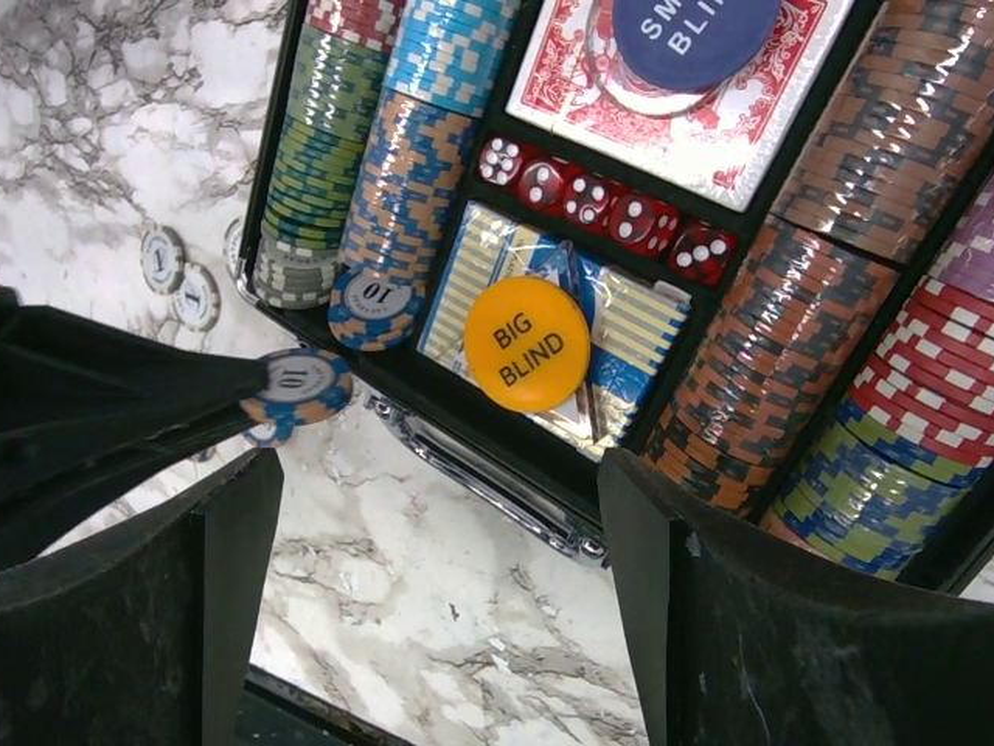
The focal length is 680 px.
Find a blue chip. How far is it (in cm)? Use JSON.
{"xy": [688, 39], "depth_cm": 19.5}
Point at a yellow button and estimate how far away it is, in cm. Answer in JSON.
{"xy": [524, 333], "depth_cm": 23.8}
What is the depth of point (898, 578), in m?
0.196
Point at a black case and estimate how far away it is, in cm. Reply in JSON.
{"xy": [401, 373], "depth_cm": 27.2}
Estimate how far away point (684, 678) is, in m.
0.093
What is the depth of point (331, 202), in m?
0.272
